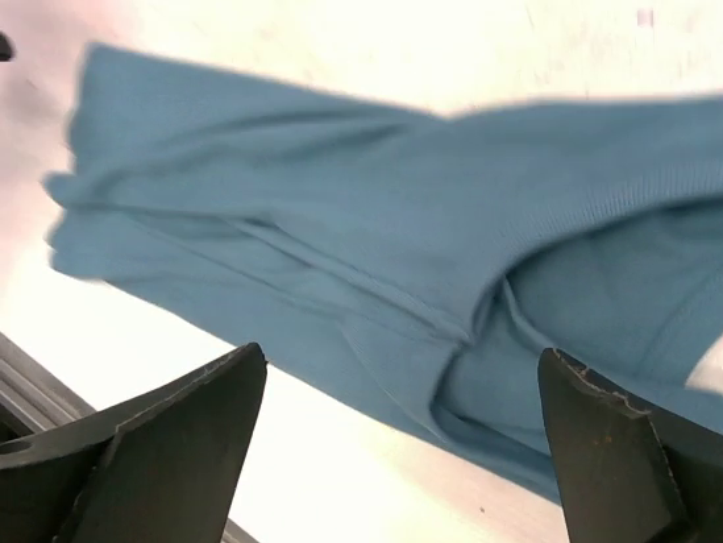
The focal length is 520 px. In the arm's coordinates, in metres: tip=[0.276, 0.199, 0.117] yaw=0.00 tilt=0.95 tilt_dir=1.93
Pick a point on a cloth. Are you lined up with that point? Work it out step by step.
Cloth: at (402, 255)
Where the gripper would land if lowered vertically: (508, 334)
Gap right in the image ≈ -0.057 m
Gap up in the image ≈ 0.039 m
Image right, in the arm's axes = (cos(yaw), sin(yaw)) = (cos(0.00), sin(0.00)) = (1.000, 0.000)
Image up, in the arm's axes = (-sin(yaw), cos(yaw)) = (0.000, 1.000)
Move = gap right × image right + gap up × image up = -0.057 × (1.000, 0.000) + 0.039 × (0.000, 1.000) = (-0.057, 0.039) m
Goal = tip + move = (0.276, 0.199) + (-0.057, 0.039) = (0.219, 0.238) m
Distance to move = √((-0.057)² + 0.039²) = 0.069 m
Lined up (within 0.02 m)? 0.069 ≥ 0.02, so no
